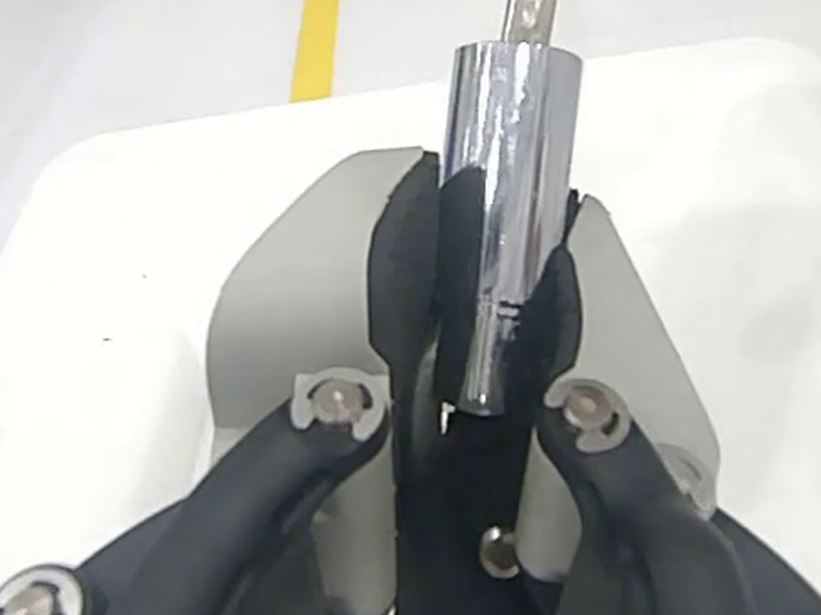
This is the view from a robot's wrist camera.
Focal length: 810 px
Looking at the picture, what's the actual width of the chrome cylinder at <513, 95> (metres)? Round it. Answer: Around 0.02 metres, I'd say.
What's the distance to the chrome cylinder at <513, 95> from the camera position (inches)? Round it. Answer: I'd estimate 5 inches.
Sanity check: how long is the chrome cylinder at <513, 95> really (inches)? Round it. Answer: Roughly 2 inches at its longest.
